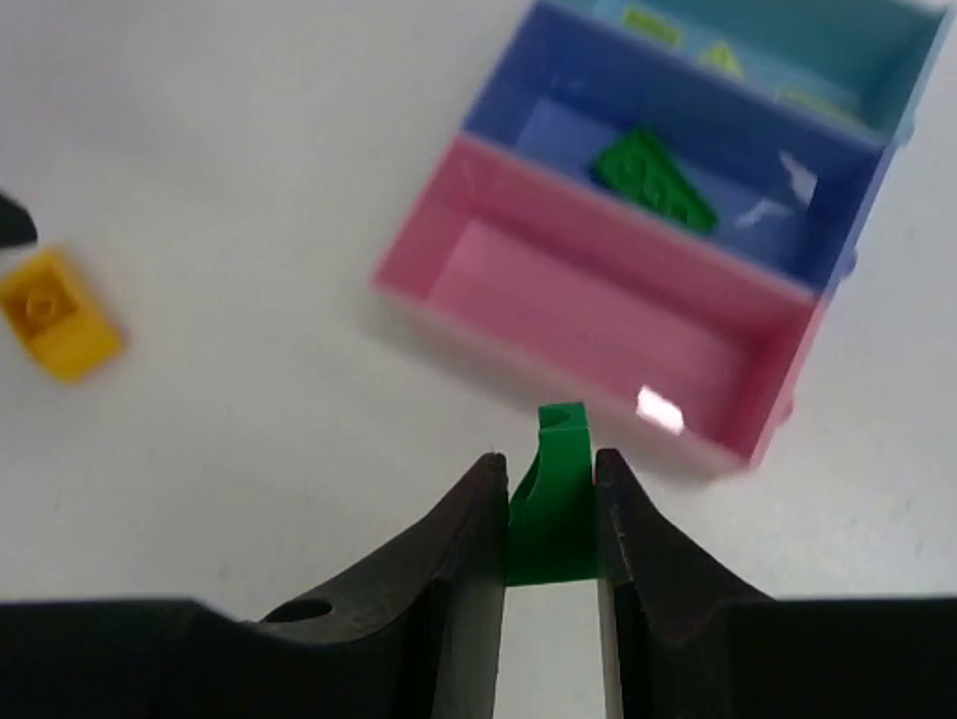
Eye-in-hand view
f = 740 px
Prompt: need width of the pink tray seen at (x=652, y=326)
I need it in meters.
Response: 0.078 metres.

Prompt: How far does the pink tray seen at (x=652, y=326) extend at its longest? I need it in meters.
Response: 0.167 metres.

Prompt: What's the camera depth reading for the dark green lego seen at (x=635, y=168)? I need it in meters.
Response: 0.362 metres.

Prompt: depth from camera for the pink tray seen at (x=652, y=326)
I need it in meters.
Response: 0.356 metres.

